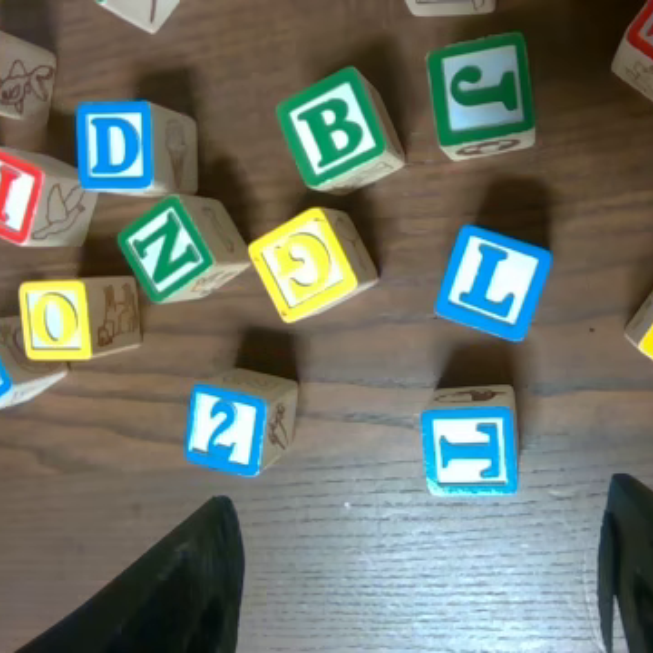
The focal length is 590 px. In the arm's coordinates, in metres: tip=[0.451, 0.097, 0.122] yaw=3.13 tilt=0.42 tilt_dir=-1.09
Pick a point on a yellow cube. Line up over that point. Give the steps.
Yellow cube: pixel (309, 256)
Going straight down, the gripper lands at: (469, 412)
Error right in the image ≈ -0.054 m
Error up in the image ≈ 0.050 m
Image right, in the arm's axes = (cos(yaw), sin(yaw)) = (cos(3.13), sin(3.13)) = (-1.000, 0.012)
Image up, in the arm's axes = (-sin(yaw), cos(yaw)) = (-0.012, -1.000)
Move = error right × image right + error up × image up = -0.054 × (-1.000, 0.012) + 0.050 × (-0.012, -1.000) = (0.053, -0.051) m
Goal = tip + move = (0.451, 0.097) + (0.053, -0.051) = (0.504, 0.046) m
Length of the move = √(0.053² + (-0.051)²) = 0.074 m
Lined up already (within 0.02 m)? 0.074 ≥ 0.02, so no
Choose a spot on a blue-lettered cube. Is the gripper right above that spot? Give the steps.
Blue-lettered cube: pixel (497, 265)
Going straight down, the gripper lands at: (469, 412)
Error right in the image ≈ 0.008 m
Error up in the image ≈ 0.047 m
Image right, in the arm's axes = (cos(yaw), sin(yaw)) = (cos(3.13), sin(3.13)) = (-1.000, 0.012)
Image up, in the arm's axes = (-sin(yaw), cos(yaw)) = (-0.012, -1.000)
Move = error right × image right + error up × image up = 0.008 × (-1.000, 0.012) + 0.047 × (-0.012, -1.000) = (-0.009, -0.047) m
Goal = tip + move = (0.451, 0.097) + (-0.009, -0.047) = (0.442, 0.050) m
Length of the move = √((-0.009)² + (-0.047)²) = 0.048 m
Lined up (within 0.02 m)? 0.048 ≥ 0.02, so no
